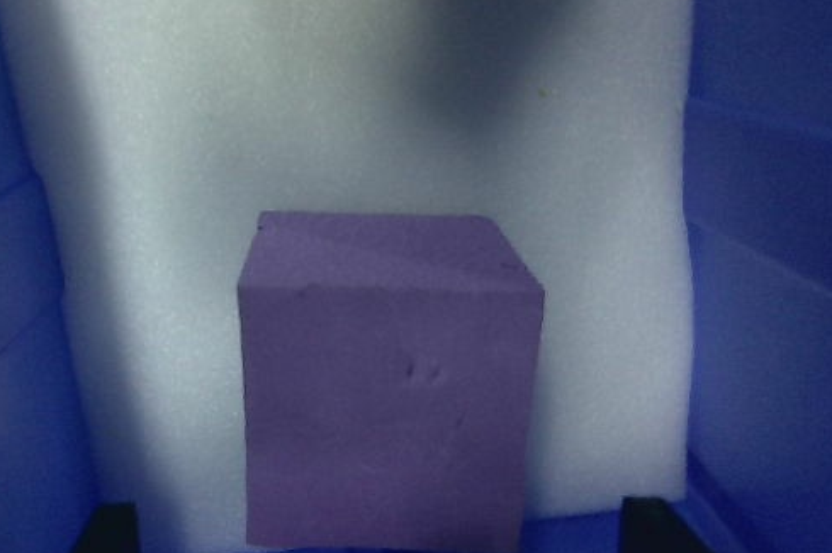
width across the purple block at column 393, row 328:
6 cm
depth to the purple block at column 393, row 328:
15 cm
